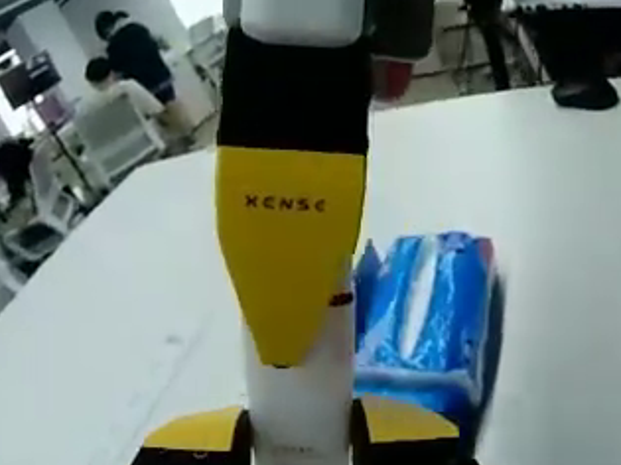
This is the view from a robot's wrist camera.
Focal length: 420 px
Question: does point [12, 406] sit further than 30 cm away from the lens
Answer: yes

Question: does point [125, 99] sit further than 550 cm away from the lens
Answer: no

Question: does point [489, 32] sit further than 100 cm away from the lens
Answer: no

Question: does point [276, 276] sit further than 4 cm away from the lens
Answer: yes

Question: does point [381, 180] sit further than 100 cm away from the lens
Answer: no

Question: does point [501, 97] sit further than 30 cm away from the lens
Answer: yes

